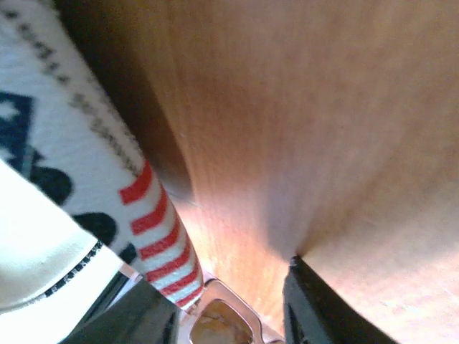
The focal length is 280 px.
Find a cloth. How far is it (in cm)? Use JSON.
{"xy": [66, 139], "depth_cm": 4.2}
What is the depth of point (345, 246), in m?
0.072
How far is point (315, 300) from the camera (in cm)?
6.5
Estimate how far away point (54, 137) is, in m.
0.041
